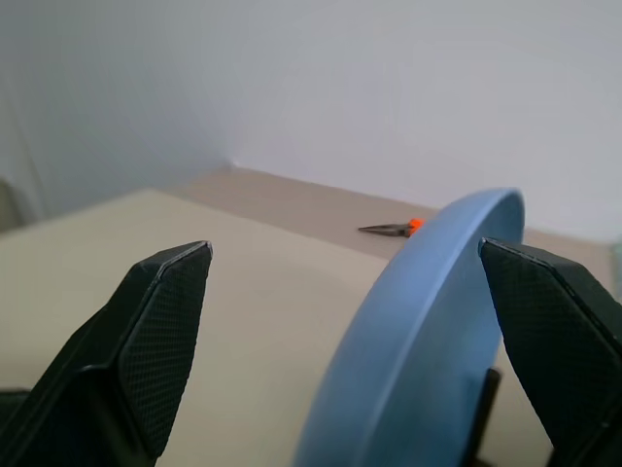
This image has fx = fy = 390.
Comparing point column 337, row 355 with point column 565, row 291, the object at greater depth is point column 337, row 355.
The camera is separated from point column 164, row 95 by 82.9 cm.
From where the picture was taken, point column 393, row 377 is about 8.5 cm away.
The real-world distance between point column 505, row 283 and point column 393, row 377 is approximately 3.4 cm.
The segment joining point column 539, row 388 and point column 565, row 291 has a length of 2.1 cm.
Seen from the camera, point column 514, row 337 lies at a depth of 8.5 cm.
The distance from the camera to point column 505, row 283 is 8.8 cm.
